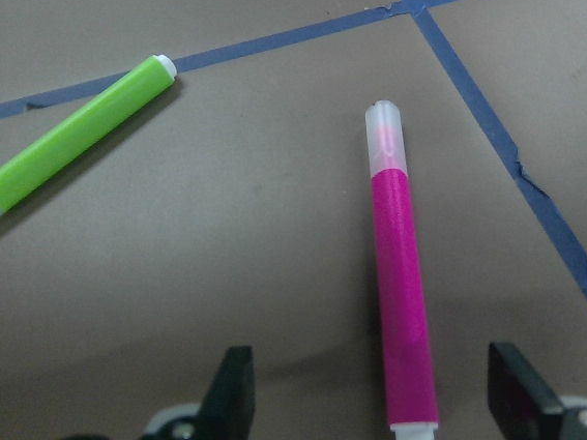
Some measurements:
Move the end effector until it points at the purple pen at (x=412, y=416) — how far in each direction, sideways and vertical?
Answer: Right: 1.3 cm; down: 1.3 cm
